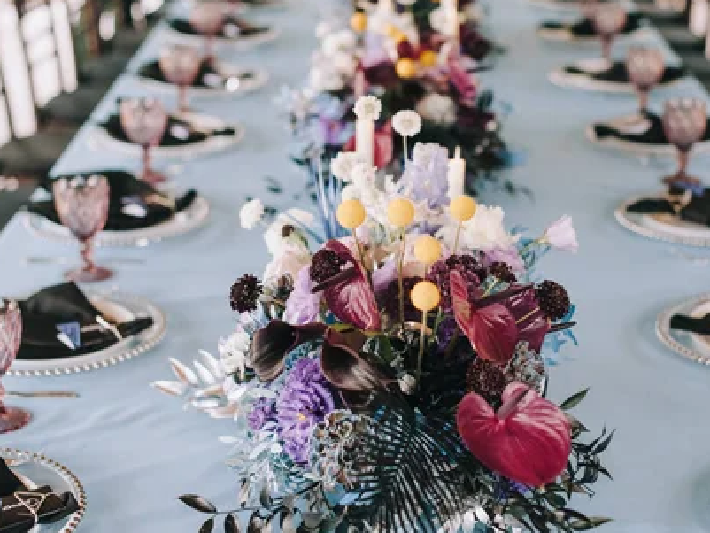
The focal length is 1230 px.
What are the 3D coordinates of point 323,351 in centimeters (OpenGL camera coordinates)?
(-3, -9, -128)

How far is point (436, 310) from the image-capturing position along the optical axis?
1354 millimetres

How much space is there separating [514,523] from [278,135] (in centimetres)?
167

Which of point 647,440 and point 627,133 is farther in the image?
point 627,133

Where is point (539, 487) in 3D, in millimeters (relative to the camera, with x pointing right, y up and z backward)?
(190, -229, -1271)

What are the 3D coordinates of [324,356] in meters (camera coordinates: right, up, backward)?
(-0.03, -0.09, -1.27)

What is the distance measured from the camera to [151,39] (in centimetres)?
376

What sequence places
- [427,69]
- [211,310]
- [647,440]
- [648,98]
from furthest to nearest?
[648,98] > [427,69] > [211,310] > [647,440]

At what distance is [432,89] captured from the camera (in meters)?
2.39

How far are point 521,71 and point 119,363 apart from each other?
1.95m

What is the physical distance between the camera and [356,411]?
4.15 feet

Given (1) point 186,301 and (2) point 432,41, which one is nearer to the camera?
(1) point 186,301

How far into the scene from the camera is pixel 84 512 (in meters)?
1.42

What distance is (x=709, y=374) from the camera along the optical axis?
173 centimetres

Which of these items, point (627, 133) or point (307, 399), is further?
point (627, 133)

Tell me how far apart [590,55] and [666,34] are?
166 centimetres

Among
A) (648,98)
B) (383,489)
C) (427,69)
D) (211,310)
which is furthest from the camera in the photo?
(648,98)

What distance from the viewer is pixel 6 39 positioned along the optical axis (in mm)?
7146

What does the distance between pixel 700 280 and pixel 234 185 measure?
97cm

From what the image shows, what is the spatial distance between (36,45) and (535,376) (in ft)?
21.2

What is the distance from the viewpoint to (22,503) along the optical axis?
137cm

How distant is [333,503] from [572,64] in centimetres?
225

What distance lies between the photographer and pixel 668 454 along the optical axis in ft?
5.04
